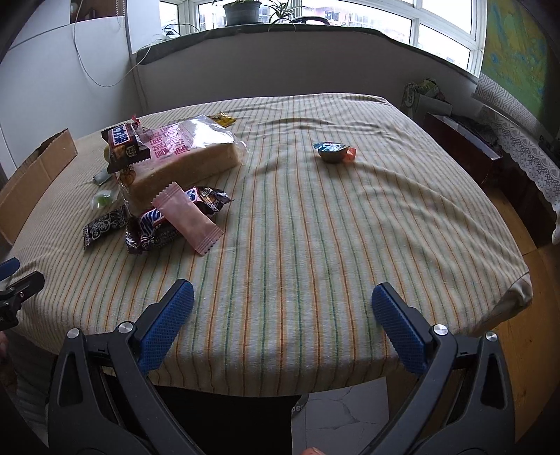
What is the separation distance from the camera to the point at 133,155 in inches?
5.36

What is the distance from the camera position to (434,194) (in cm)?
15.7

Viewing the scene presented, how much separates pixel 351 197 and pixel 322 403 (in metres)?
0.644

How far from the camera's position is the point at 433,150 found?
21.7 cm

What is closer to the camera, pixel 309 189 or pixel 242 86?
pixel 309 189

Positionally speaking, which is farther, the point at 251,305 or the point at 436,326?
the point at 251,305

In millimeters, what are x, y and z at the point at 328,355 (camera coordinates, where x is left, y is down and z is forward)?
(-24, 67, 90)

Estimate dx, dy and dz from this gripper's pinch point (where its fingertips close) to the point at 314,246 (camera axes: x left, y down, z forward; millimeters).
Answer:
(-20, -21, 4)

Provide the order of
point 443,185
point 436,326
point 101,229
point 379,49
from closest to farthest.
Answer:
point 436,326 → point 101,229 → point 443,185 → point 379,49

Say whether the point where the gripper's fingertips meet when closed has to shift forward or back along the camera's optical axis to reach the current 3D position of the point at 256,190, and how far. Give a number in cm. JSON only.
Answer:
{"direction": "forward", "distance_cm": 3.9}

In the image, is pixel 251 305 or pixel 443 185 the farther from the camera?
pixel 443 185

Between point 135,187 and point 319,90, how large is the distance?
0.753 m

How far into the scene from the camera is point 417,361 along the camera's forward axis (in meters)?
0.055

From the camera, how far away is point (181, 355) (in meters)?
0.088

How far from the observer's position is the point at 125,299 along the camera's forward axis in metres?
0.104

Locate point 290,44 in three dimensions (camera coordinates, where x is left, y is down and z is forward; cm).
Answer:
(-3.3, -59.9, 55.3)

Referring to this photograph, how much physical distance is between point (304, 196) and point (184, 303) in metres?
0.113

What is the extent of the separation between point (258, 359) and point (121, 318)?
8.7 centimetres

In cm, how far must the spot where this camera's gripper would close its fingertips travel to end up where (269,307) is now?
2.5

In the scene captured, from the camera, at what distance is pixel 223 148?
176 millimetres

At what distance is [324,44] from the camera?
548 mm

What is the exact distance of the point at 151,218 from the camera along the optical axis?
0.414ft

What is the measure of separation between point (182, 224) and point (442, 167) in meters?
0.265

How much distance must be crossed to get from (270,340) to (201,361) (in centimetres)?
3.8

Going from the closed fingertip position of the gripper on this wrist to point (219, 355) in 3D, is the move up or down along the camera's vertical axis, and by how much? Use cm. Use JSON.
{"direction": "down", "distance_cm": 3.1}

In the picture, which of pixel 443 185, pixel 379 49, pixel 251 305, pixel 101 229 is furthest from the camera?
pixel 379 49

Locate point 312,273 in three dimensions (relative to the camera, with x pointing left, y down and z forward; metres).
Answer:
(-0.018, 0.030, 0.121)
